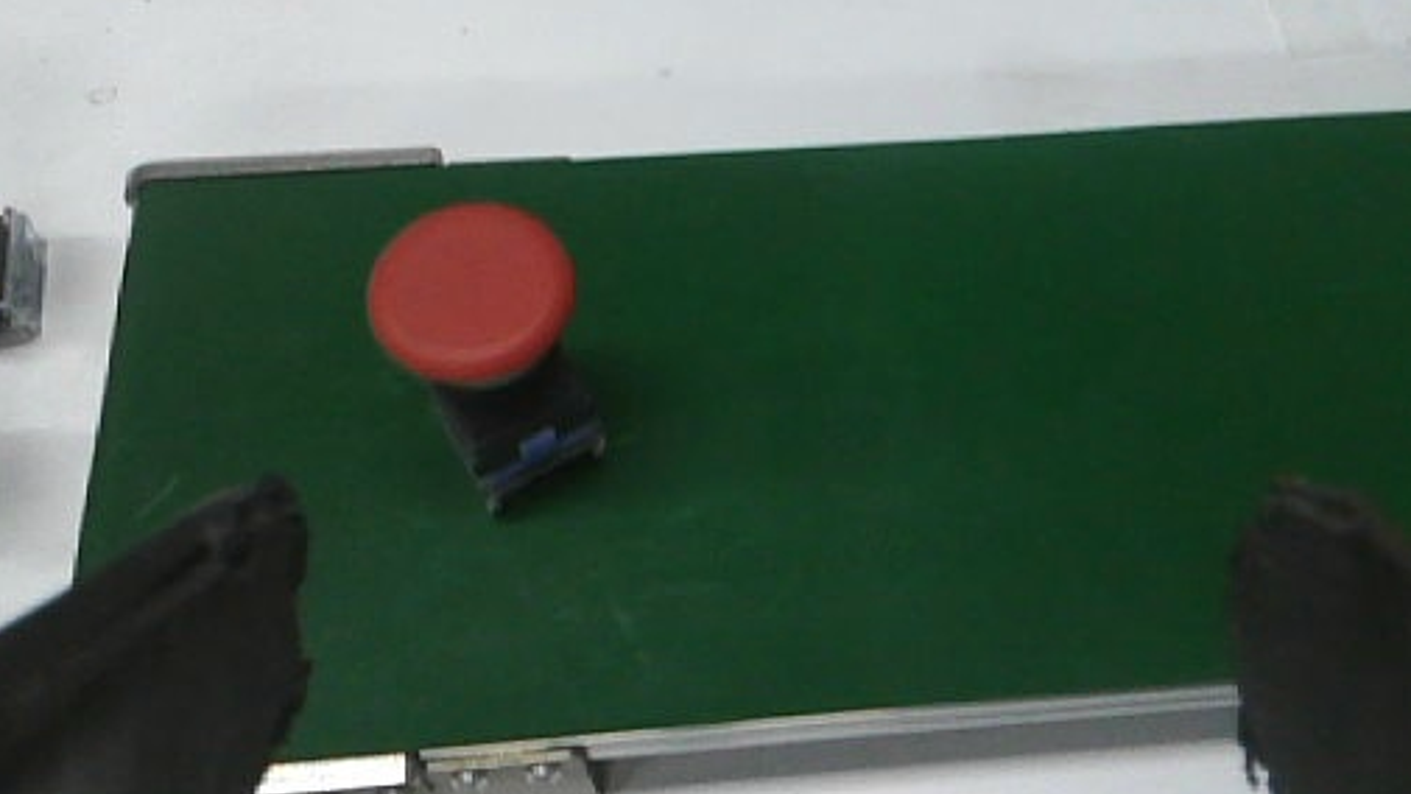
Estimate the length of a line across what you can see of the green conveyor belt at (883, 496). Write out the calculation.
True span ~ 14.1 cm
Endpoints: (865, 149), (895, 704)
Span in the image = sqrt((895 - 865)**2 + (704 - 149)**2) = 556 px
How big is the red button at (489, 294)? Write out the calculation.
True span ~ 3.8 cm
Endpoints: (367, 294), (574, 294)
Span in the image = 574 - 367 = 207 px
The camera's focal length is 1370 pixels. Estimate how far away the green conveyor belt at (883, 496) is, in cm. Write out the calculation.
Depth = focal length * true span / span in the image = 1370 * 14.1 / 556 = 34.7 cm
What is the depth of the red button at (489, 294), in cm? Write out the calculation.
Depth = focal length * true span / span in the image = 1370 * 3.8 / 207 = 25.1 cm
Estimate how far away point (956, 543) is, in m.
0.311
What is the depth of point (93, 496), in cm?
30.9
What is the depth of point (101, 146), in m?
0.430
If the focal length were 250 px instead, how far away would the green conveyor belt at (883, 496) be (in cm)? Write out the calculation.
Depth = focal length * true span / span in the image = 250 * 14.1 / 556 = 6.3 cm
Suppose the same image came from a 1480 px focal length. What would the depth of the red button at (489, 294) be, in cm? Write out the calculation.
Depth = focal length * true span / span in the image = 1480 * 3.8 / 207 = 27.2 cm
